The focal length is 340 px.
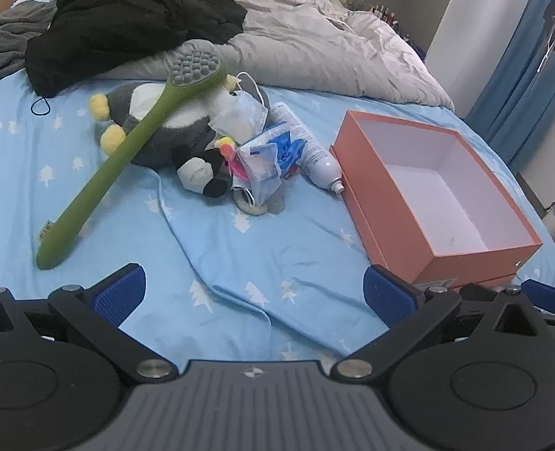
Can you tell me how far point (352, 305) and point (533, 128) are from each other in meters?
2.360

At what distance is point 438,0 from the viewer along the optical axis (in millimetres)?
1617

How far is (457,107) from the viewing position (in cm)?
226.9

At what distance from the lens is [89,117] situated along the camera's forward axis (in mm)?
570

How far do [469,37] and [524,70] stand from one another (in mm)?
545

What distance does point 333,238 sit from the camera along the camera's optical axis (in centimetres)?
54.1

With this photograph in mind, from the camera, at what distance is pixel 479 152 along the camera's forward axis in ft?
3.040

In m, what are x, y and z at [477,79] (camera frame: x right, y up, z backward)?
(1.530, 1.042, -2.075)

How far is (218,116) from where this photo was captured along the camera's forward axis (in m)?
0.516

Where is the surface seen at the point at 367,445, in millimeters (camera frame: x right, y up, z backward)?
(15, -35, -44)

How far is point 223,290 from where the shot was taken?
417 mm

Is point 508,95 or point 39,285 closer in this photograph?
point 39,285

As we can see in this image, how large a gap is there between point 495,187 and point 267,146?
47.2 centimetres

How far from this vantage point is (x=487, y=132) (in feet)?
7.405

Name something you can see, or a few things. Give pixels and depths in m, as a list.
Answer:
- white spray bottle (310, 152): 0.606 m
- black garment (129, 21): 0.573 m
- grey penguin plush (160, 131): 0.486 m
- blue-and-white plastic packet (274, 155): 0.497 m
- crumpled face mask (240, 114): 0.537 m
- grey duvet (324, 43): 0.867 m

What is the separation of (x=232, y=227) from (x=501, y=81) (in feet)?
8.446

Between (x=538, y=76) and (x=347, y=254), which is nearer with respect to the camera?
(x=347, y=254)

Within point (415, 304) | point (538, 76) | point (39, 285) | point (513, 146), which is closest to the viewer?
point (415, 304)
